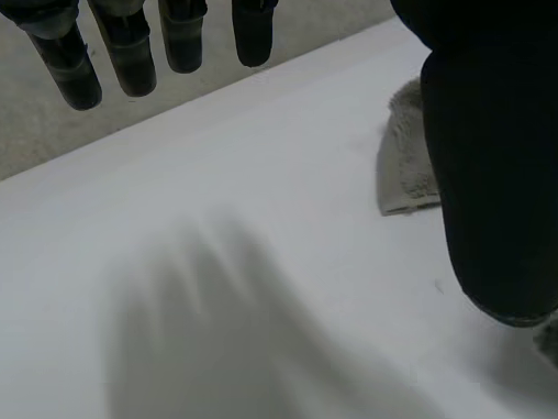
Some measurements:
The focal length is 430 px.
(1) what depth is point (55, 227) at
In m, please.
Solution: 0.359 m, roughly.
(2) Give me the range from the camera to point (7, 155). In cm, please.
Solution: Estimated at 55.2 cm.
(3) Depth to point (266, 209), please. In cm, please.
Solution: Around 28.9 cm.
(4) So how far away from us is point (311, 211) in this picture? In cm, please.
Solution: It's roughly 27.1 cm from the lens.
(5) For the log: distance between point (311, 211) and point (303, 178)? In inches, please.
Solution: Estimated: 1.8 in.
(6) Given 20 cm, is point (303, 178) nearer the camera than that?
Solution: No
